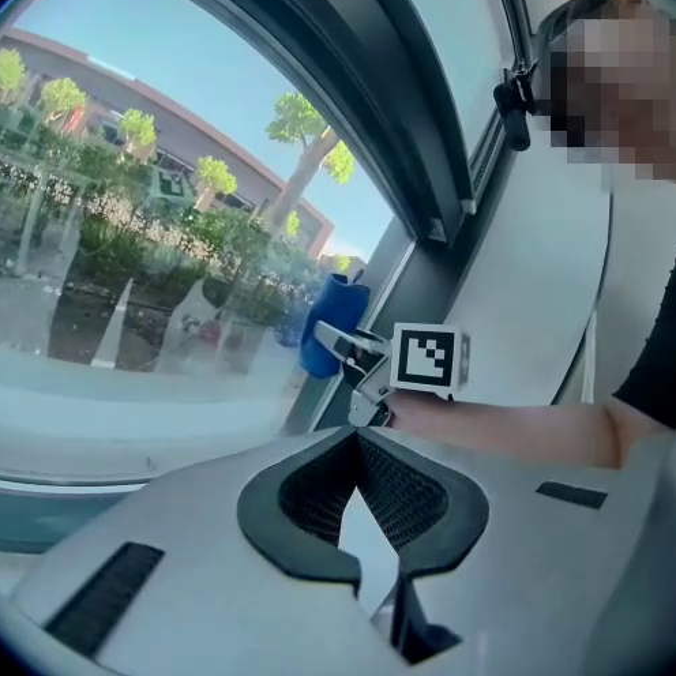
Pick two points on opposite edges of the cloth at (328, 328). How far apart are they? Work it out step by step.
True size ≈ 13.8 cm
Edges: (309, 373), (350, 281)
Apparent size = √((350 - 309)² + (373 - 281)²) = 101 px
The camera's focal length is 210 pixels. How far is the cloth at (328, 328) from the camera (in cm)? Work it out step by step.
Distance from the camera = focal length · true size / apparent size = 210 · 13.8 / 101 = 28.7 cm
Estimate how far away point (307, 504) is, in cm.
6.5
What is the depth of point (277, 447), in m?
0.08
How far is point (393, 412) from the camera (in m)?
0.22
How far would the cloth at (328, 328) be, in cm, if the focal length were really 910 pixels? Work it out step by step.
Distance from the camera = focal length · true size / apparent size = 910 · 13.8 / 101 = 124.3 cm
